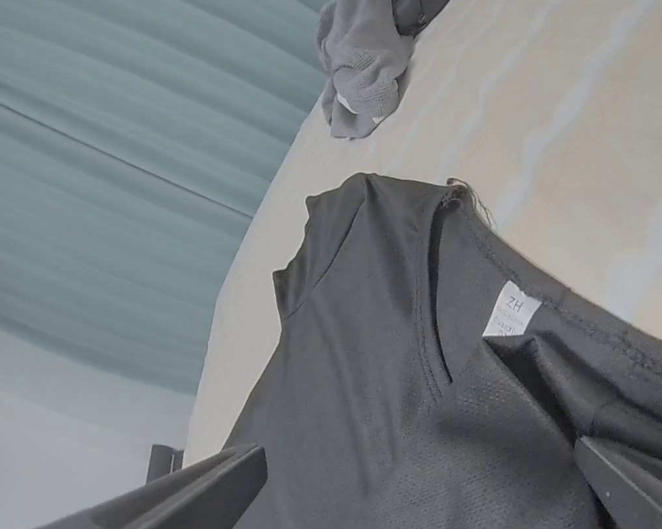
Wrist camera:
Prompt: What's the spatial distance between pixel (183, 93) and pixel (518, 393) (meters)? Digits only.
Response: 1.786

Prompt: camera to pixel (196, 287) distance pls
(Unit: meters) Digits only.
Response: 2.004

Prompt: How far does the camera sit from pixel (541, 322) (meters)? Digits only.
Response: 0.104

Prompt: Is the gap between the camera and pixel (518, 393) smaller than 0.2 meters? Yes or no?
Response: yes

